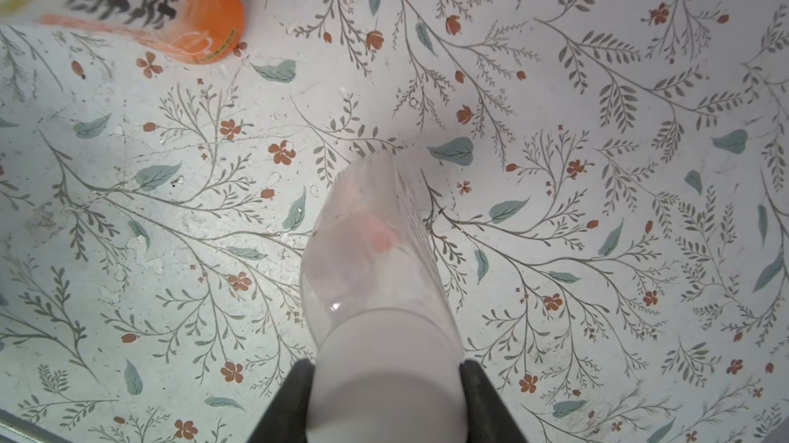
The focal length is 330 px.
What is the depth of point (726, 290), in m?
0.296
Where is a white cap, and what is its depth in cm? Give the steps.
Location: (386, 426)
Edges: (309, 400), (464, 400)
Apparent size = 464 - 309 = 155 px
True size ~ 3.7 cm
Distance = focal length * true size / apparent size = 330 * 3.7 / 155 = 7.9 cm
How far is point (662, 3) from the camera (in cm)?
23.2
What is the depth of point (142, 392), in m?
0.258
